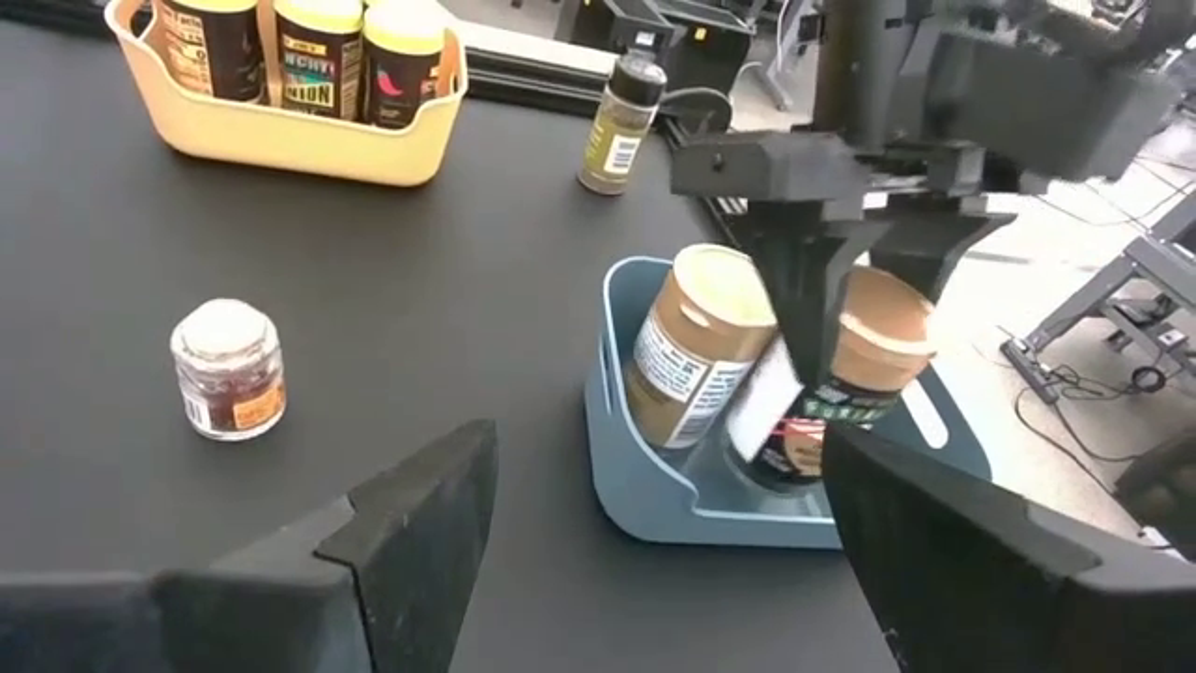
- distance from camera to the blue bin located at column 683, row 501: 26.3 cm
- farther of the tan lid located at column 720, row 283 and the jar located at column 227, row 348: The tan lid
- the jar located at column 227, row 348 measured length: 6.5 cm
